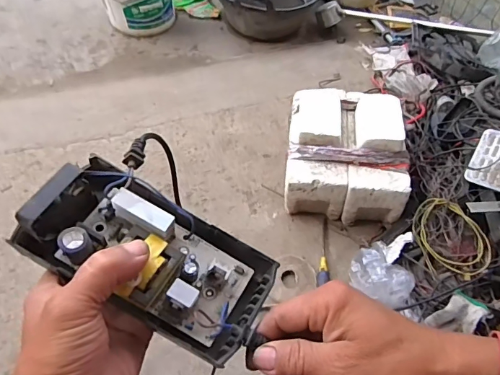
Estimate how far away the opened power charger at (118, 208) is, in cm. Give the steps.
Edge pixels: (63, 165), (261, 344)
True span ≈ 19.0 cm
Span in the image = √((261 − 63)² + (344 − 165)²) = 267 px
Focal length ≈ 420 px
Distance from the camera = focal length × true span / span in the image = 420 × 19.0 / 267 = 29.9 cm
